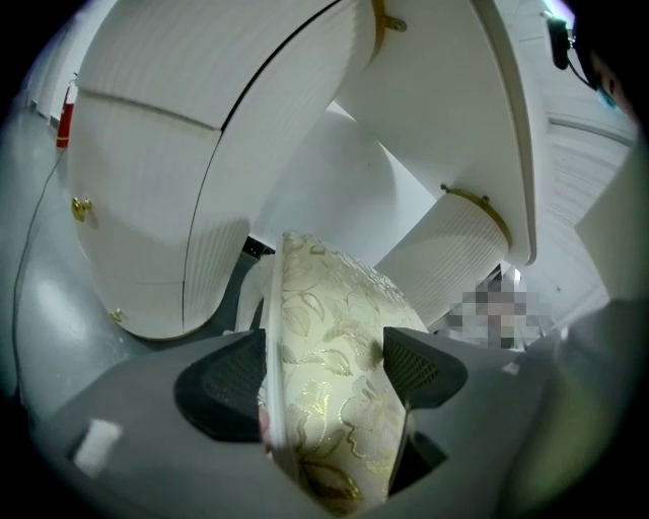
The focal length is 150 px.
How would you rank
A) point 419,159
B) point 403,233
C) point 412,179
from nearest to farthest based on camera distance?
point 419,159, point 412,179, point 403,233

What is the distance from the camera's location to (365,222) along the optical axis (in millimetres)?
691

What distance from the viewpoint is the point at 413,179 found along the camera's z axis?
0.594 m

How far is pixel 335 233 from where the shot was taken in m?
0.708

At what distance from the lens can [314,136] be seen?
46.5cm

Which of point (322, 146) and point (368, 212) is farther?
point (368, 212)

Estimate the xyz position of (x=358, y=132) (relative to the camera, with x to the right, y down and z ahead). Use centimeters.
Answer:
(12.4, -46.1, 46.3)

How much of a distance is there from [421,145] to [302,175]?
1.377 feet

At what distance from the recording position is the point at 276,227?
26.11 inches

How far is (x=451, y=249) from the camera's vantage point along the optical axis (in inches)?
13.53

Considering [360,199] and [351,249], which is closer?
[360,199]

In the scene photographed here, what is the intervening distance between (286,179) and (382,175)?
1.291 feet

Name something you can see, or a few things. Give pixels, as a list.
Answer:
- stool (326, 324)

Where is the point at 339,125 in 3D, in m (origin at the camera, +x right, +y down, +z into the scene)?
(0.052, -0.475, 0.446)

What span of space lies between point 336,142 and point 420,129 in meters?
0.298

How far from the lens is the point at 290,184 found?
22.12 inches

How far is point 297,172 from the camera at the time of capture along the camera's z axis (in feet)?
1.759

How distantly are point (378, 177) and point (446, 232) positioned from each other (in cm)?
36.2
